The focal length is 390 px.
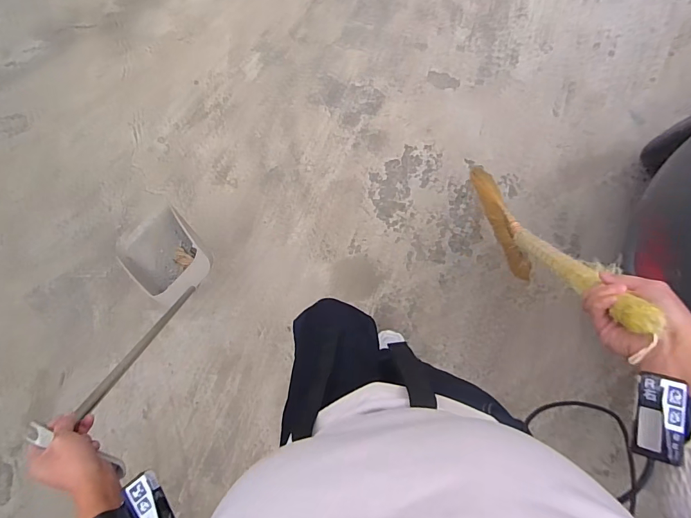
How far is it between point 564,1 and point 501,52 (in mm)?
261

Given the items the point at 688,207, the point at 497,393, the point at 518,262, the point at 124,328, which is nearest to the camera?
the point at 688,207

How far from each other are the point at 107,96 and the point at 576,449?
2.141 meters

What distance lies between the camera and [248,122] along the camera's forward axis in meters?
1.502

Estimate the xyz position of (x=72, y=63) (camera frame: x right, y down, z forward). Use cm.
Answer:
(-118.8, -85.0, 159.9)

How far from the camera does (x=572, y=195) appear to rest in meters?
1.379

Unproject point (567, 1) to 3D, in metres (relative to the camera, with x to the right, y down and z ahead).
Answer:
(0.753, -0.885, 1.435)

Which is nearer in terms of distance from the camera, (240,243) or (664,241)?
(664,241)

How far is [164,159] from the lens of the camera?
5.017 feet

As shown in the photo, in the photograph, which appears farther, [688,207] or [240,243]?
[240,243]

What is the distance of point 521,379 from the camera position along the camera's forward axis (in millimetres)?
1346

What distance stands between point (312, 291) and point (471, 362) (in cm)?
58.7

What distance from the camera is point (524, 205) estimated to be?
54.41 inches

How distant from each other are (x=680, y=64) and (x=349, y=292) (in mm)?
1301

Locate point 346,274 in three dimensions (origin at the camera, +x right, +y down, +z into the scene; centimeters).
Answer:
(-0.4, 5.4, 141.9)

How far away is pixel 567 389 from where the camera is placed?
4.290 ft

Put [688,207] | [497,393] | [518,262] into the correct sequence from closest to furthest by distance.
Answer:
[688,207] < [518,262] < [497,393]

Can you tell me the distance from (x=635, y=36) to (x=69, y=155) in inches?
84.43

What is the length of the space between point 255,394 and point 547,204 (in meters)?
1.199

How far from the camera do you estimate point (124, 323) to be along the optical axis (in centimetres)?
148.0

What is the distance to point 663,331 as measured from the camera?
0.391 meters

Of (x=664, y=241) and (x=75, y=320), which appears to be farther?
(x=75, y=320)

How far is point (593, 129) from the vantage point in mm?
1380
